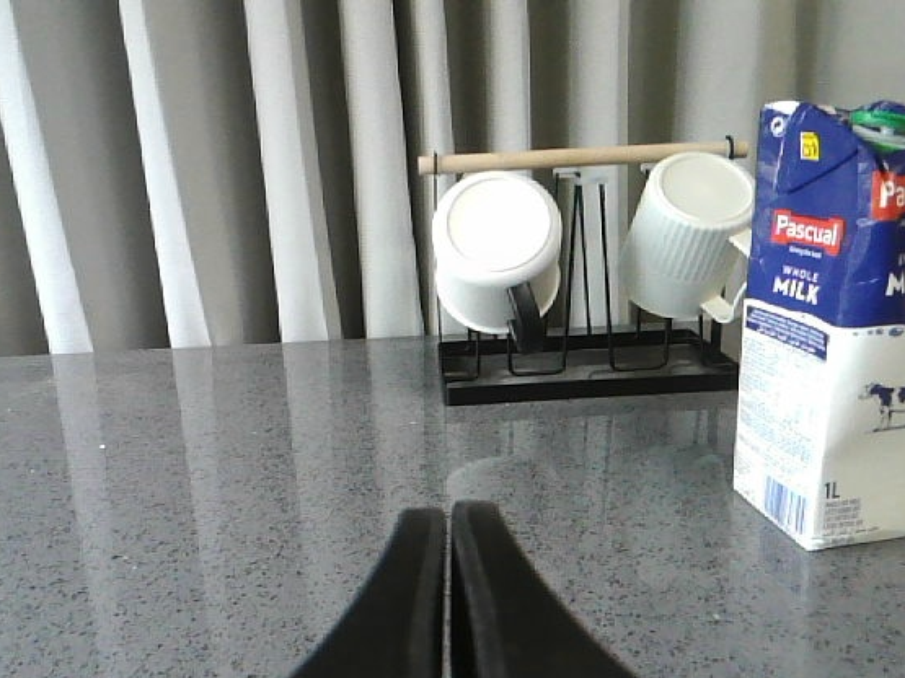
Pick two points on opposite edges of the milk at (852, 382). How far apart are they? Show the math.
Real span ≈ 19.6 cm
Edges: (839, 544), (876, 102)
Span in pixels = sqrt((876 - 839)^2 + (544 - 102)^2) = 444 px
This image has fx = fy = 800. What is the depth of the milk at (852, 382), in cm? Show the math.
Depth = focal length * real span / span in pixels = 800 * 19.6 / 444 = 35.3 cm
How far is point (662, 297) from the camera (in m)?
0.578
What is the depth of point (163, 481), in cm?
48.5
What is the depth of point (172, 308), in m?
0.774
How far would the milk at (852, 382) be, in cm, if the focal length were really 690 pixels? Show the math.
Depth = focal length * real span / span in pixels = 690 * 19.6 / 444 = 30.5 cm
